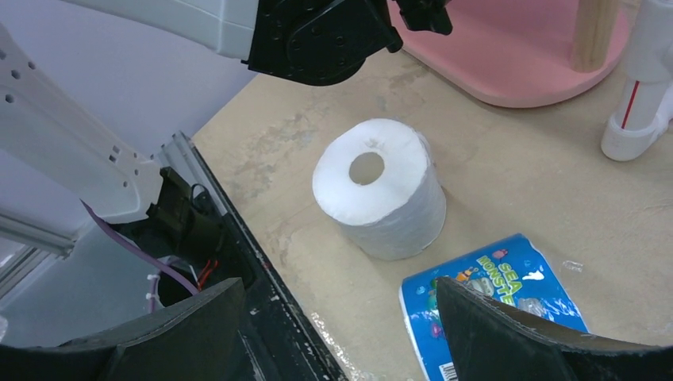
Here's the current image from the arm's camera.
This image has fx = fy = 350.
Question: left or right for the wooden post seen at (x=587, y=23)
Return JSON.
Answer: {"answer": "right"}

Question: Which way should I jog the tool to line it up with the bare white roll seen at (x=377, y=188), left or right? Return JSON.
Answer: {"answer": "right"}

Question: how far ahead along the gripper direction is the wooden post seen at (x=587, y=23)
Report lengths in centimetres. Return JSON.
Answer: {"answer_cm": 25.8}

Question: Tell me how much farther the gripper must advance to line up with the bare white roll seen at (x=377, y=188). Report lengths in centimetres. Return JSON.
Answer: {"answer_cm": 14.5}

